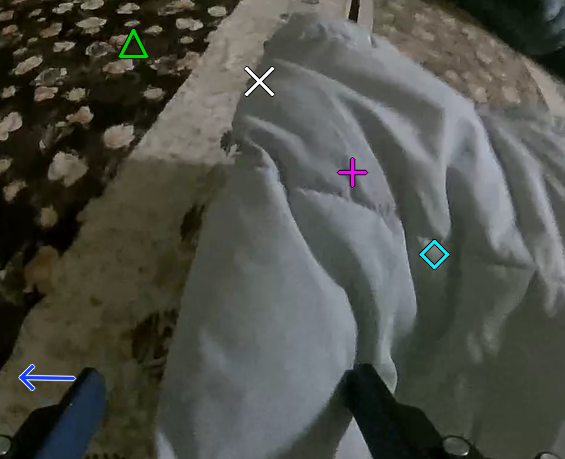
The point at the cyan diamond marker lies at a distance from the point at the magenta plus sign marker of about 1.6 in.
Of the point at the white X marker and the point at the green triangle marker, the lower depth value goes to the point at the white X marker.
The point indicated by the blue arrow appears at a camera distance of 6.3 in.
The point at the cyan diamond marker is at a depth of 5.0 in.
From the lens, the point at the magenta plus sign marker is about 4.9 in away.
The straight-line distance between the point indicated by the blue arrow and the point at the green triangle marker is 16.4 in.
